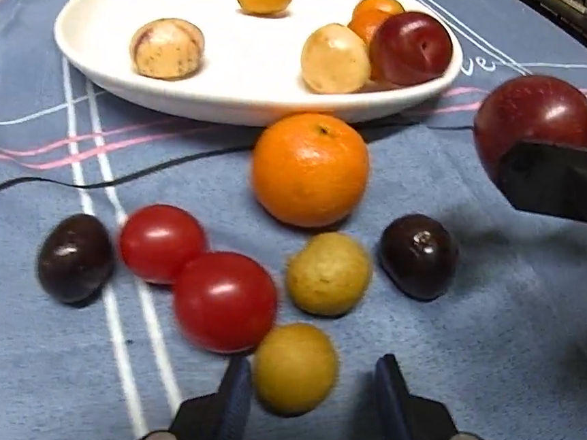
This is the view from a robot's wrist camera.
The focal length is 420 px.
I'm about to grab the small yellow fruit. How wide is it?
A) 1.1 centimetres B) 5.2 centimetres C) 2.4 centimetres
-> C
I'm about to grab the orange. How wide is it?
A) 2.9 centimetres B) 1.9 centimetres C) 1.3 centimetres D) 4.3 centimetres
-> D
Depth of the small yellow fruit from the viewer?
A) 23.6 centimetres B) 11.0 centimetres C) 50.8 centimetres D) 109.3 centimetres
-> B
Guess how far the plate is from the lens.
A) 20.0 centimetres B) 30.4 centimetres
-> A
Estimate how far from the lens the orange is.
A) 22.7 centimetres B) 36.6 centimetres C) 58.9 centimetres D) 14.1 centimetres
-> D
